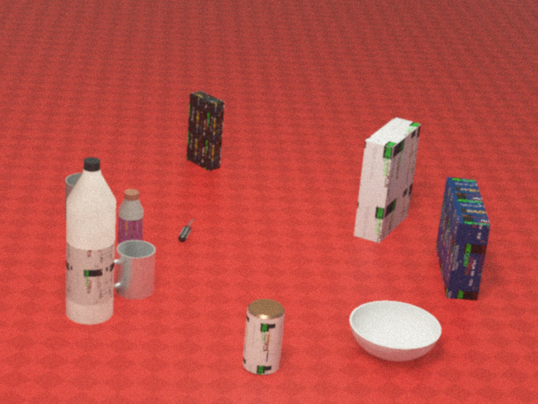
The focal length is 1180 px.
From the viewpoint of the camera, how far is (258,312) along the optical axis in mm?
2028

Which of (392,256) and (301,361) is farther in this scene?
(392,256)

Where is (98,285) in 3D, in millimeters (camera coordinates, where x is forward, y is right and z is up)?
(2152, -311, -153)

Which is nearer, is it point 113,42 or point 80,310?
point 80,310

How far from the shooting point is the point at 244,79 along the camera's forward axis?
11.427 feet

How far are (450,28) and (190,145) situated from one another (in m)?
1.586

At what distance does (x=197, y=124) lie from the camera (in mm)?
2843

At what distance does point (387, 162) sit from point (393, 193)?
99 millimetres

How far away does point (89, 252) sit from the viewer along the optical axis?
6.947 feet

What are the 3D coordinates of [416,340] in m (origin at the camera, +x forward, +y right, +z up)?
(2.203, 0.276, -0.258)

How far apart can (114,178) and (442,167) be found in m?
0.836

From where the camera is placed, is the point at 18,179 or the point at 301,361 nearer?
the point at 301,361

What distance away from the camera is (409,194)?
2684 mm

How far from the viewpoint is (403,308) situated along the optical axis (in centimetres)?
223.6

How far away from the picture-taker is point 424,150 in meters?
3.092

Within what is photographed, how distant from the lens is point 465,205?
2.382 metres

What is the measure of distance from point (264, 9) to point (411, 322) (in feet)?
7.105
